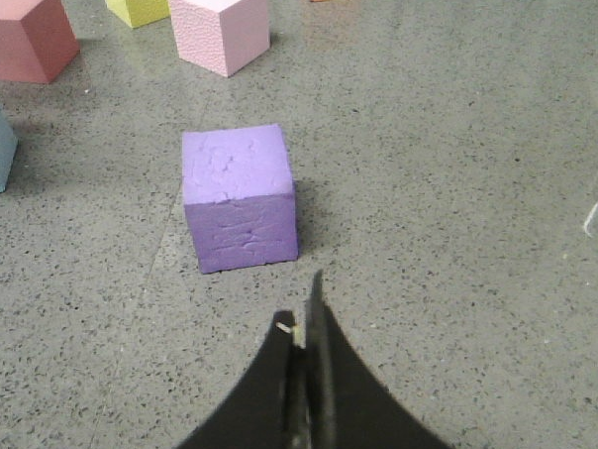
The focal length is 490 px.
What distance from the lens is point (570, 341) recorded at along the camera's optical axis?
25.8cm

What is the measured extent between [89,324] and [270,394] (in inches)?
8.82

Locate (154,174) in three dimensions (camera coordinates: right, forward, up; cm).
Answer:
(-10.4, 35.1, 3.6)

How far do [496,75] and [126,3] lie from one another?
35.6 centimetres

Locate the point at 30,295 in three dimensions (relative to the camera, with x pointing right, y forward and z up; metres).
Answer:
(-0.156, 0.285, -0.041)

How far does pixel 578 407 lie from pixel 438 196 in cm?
14.6

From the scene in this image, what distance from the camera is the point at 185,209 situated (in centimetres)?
25.0

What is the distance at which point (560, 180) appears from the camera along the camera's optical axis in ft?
1.102

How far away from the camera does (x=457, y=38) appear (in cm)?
46.7

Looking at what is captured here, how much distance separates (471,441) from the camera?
0.745 ft

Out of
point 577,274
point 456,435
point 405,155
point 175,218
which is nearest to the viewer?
point 456,435

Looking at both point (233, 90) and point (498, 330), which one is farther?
point (233, 90)

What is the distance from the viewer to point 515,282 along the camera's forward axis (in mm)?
283

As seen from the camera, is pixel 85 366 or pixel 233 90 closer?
pixel 85 366

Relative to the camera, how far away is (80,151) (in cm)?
37.0

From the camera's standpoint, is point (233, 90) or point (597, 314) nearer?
point (597, 314)

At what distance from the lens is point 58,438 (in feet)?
0.761

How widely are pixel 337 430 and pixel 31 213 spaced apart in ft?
1.054

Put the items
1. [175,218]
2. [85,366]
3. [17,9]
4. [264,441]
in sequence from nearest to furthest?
1. [264,441]
2. [85,366]
3. [175,218]
4. [17,9]

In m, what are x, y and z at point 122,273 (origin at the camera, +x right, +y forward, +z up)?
(-0.106, 0.294, -0.029)

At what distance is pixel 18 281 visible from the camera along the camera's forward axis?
0.957 ft

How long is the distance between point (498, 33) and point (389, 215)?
27.0 cm

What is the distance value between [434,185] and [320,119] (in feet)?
0.358
